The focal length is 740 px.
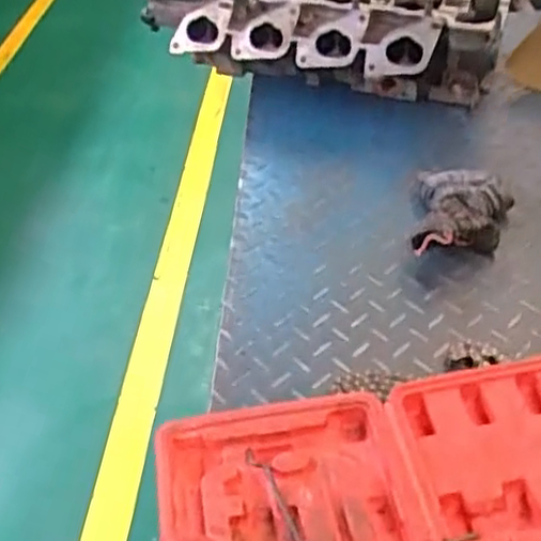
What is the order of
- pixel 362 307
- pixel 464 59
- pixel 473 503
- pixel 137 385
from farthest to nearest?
1. pixel 137 385
2. pixel 464 59
3. pixel 362 307
4. pixel 473 503

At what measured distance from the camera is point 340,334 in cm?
74.2

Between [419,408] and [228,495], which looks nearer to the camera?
[228,495]

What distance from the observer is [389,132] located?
3.201 feet

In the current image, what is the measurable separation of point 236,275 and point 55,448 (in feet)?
3.248

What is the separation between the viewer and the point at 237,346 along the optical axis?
0.738 metres

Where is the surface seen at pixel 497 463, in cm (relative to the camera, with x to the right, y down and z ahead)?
(17.7, 15.1, 58.6)

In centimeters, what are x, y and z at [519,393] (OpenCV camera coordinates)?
(20.8, 10.3, 62.6)

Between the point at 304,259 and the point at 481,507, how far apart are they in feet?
1.137

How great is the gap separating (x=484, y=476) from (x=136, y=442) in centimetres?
106.0

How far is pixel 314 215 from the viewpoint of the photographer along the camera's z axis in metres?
0.888

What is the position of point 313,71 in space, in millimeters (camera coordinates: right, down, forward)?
(59, -272, 1007)

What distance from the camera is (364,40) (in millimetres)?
941

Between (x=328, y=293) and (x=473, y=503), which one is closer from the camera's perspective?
(x=473, y=503)

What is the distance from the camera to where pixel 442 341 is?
724mm

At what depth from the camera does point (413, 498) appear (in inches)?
22.19

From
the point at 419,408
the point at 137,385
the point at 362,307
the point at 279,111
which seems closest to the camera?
the point at 419,408

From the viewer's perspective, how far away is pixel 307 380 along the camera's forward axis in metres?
0.698

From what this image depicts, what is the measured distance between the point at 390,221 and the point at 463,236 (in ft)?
0.295

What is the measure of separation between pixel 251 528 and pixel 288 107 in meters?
0.620

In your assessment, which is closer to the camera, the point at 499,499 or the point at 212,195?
the point at 499,499

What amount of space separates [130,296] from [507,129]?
1.145 meters

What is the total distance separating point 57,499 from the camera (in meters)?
1.501
